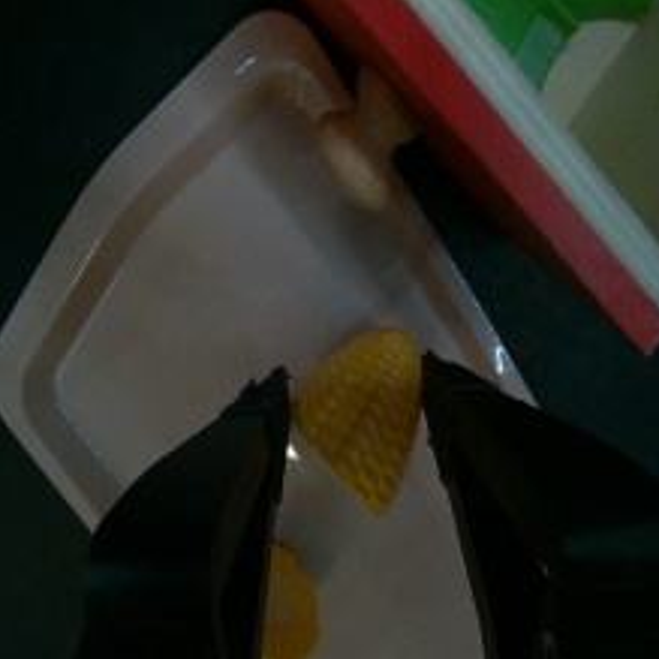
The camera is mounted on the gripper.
### What's the z-distance of pixel (609,260) from the camera? Tell me briefly.
Roughly 8.4 centimeters.

### Which sits further from the lens, pixel (491,624) or pixel (449,34)? Tell me briefly.
I'd go with pixel (491,624).

### Depth estimate for pixel (100,552), please. Tell me briefly.
7.2 centimeters or so.

### Pixel (230,495) is how far from the camera? Tell me briefly.
Looks like 8.2 centimeters.

### camera to pixel (251,434) distance pls
Tell me briefly.
Around 10.1 centimeters.

